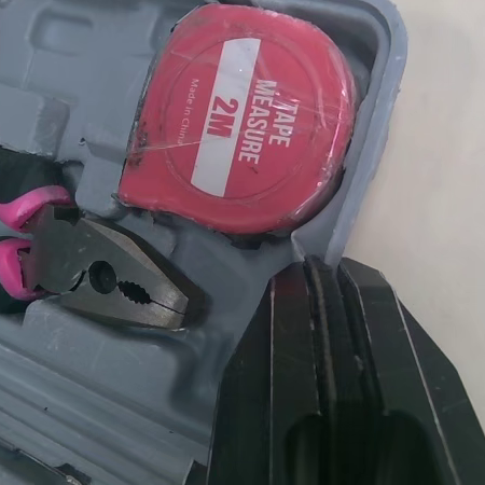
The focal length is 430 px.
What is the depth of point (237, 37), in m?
0.09
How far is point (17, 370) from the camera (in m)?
0.12
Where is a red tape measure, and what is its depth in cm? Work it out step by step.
Pixel: (244, 128)
Edges: (214, 229), (276, 12)
Size in the image = √((276 − 214)² + (229 − 12)²) = 226 px
Actual size ≈ 4.9 cm
Distance from the camera = focal length × actual size / size in the image = 430 × 4.9 / 226 = 9.3 cm
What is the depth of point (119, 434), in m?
0.10
